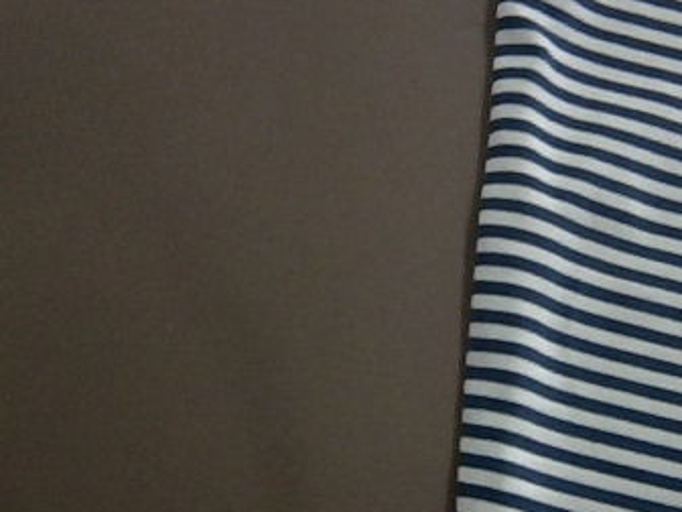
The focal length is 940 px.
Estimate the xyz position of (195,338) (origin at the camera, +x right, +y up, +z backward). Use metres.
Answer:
(-0.030, -0.018, -0.204)

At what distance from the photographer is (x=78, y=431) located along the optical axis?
0.20m

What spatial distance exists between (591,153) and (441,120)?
36mm

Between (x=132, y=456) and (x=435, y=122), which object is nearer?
(x=132, y=456)

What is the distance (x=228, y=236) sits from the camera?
0.689 feet

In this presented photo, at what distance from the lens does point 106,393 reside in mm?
200

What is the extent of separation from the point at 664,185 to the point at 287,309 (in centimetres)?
9.3

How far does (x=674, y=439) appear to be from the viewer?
200 millimetres

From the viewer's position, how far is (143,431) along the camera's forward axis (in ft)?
0.65

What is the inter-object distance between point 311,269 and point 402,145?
3.6 centimetres

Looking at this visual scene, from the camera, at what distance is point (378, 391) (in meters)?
0.20

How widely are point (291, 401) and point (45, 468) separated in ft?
0.17

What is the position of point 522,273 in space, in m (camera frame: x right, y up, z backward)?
(0.040, -0.004, -0.207)

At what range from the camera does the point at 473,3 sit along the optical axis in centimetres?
22.7

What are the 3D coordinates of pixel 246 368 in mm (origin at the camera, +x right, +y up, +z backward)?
(-20, -24, -202)

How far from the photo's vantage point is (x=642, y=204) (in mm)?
217

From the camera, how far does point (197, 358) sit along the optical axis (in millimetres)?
203

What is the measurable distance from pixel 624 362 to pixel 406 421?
0.167 feet
